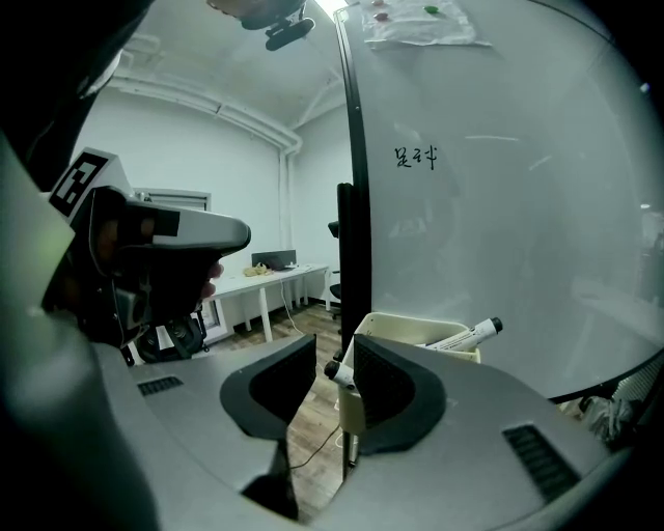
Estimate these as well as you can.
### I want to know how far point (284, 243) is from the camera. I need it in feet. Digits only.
8.6

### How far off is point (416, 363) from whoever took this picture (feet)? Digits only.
0.2

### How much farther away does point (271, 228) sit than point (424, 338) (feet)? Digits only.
7.4

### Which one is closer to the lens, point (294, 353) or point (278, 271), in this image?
point (294, 353)

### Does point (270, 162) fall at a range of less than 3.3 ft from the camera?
No.

